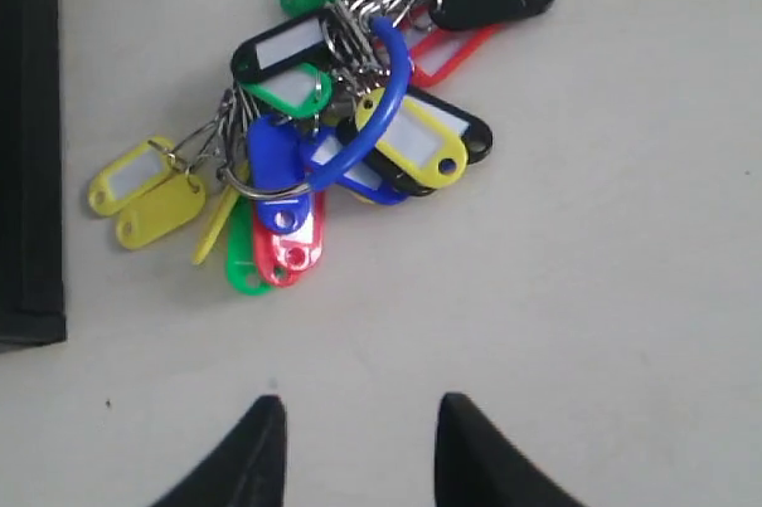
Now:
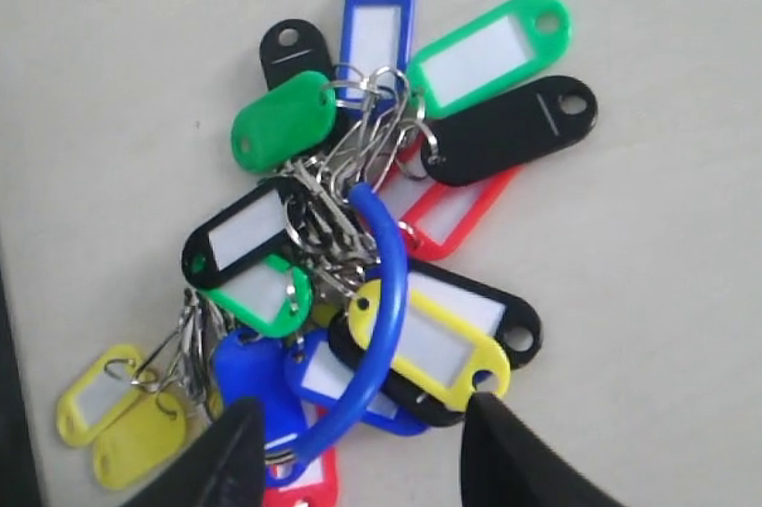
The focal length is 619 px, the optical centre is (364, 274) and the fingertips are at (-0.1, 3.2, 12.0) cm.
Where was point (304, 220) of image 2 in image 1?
[334, 40]
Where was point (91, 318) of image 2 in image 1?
[132, 117]
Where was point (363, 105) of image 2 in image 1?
out of view
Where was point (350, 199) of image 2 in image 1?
[373, 28]
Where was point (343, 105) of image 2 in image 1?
out of view
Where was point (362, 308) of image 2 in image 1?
[366, 107]
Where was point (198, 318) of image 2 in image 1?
[234, 111]
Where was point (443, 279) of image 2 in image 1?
[428, 102]
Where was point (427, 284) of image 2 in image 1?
[416, 101]
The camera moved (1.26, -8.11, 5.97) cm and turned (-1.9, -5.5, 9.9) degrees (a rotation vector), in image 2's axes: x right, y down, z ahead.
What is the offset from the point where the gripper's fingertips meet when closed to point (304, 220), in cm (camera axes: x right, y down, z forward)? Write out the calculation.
Match in image 1: (334, 40)
Lens distortion: small
With the camera's turn undone = (334, 40) rotated by (1.9, 5.5, -9.9) degrees = (351, 21)
Shift in y = 21 - 220 = -199 px
Pixels from centre = 21 - 274 = -253 px
Depth = (focal length × move down - pixels from centre × move ahead) / shift = (619 × (-8.11) - (-253) × 5.97) / (-199) = (-5020.09 - (-1510.41)) / (-199) = -3509.68 / (-199) = 17.6 cm
Right of the camera = (x - centre x) × depth / focal length = (304 - 364) × 17.6 / 619 = -1.7 cm
Down from the camera = (y - centre y) × depth / focal length = (220 - 274) × 17.6 / 619 = -1.5 cm
Offset = (right, down, depth) - fingertips = (-1.7, -1.5, 17.6) - (-0.1, 3.2, 12.0) = (-1.6, -4.7, 5.6) cm
Is that point where the fingertips would close? no
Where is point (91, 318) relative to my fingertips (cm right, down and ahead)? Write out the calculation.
Match in image 1: (132, 117)
Lens distortion: small
With the camera's turn undone = (132, 117) rotated by (1.9, 5.5, -9.9) degrees = (171, 137)
Shift in y = 137 - 318 = -181 px
Pixels from centre = 137 - 274 = -137 px
Depth = (focal length × move down - pixels from centre × move ahead) / shift = (619 × (-8.11) - (-137) × 5.97) / (-181) = (-5020.09 - (-817.89)) / (-181) = -4202.2 / (-181) = 23.2 cm
Right of the camera = (x - centre x) × depth / focal length = (91 - 364) × 23.2 / 619 = -10.2 cm
Down from the camera = (y - centre y) × depth / focal length = (318 - 274) × 23.2 / 619 = 1.6 cm
Offset = (right, down, depth) - fingertips = (-10.2, 1.6, 23.2) - (-0.1, 3.2, 12.0) = (-10.1, -1.6, 11.2) cm
Is that point where the fingertips would close? no
